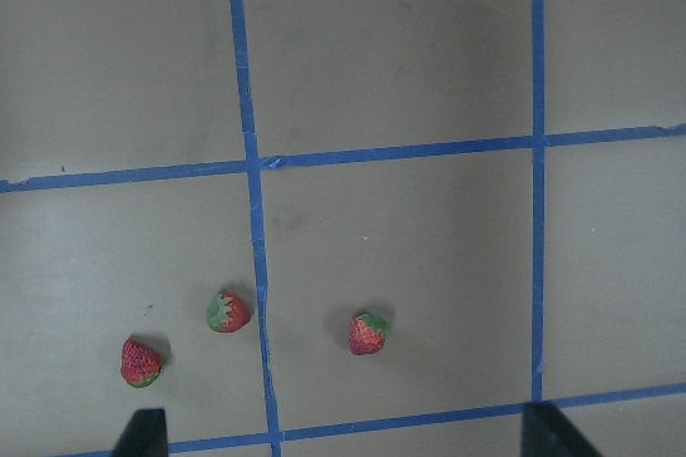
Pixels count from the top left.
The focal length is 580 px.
1. Work out how far the red strawberry at [142, 364] is from the camera's viewpoint.
45.6 cm
2. How broad is the red strawberry at [142, 364]?
3.0 cm
